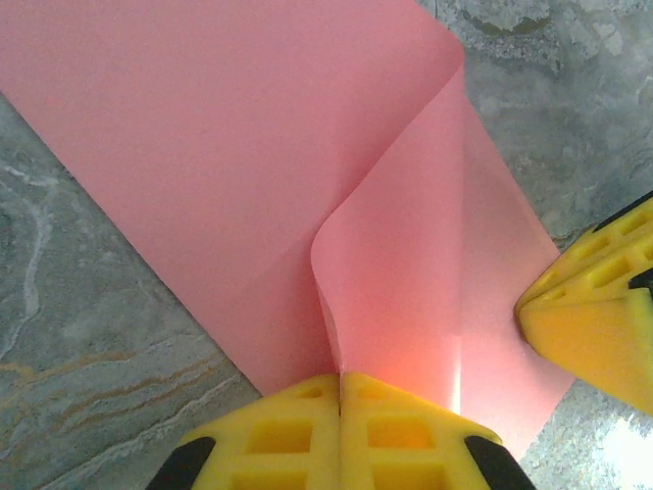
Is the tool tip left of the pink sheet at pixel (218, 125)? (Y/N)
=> N
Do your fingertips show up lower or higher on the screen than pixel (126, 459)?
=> higher
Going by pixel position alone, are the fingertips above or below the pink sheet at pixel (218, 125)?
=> below
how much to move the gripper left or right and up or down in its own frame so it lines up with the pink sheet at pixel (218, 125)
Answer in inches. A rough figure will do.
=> left by 1in / up by 2in
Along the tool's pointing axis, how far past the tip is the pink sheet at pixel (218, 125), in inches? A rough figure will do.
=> 1in
